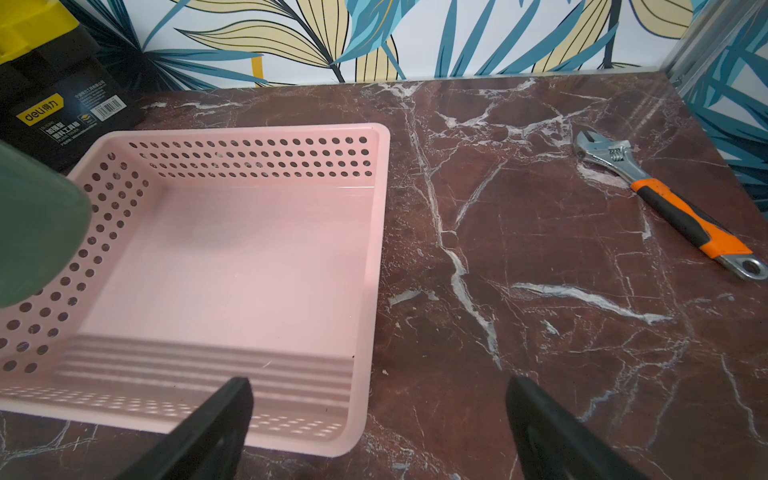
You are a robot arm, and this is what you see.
**How far apart are the fingertips and the pink basket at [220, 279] in inches? Round it.**
Roughly 11 inches.

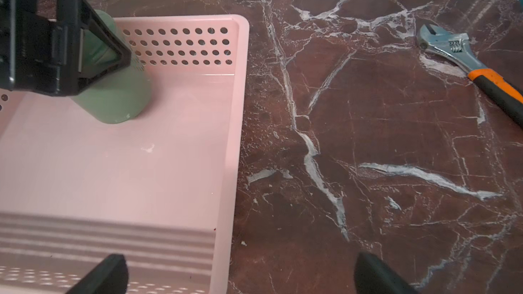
**How far apart are the fingertips and the pink basket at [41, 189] in inches? Round it.**
Roughly 12 inches.

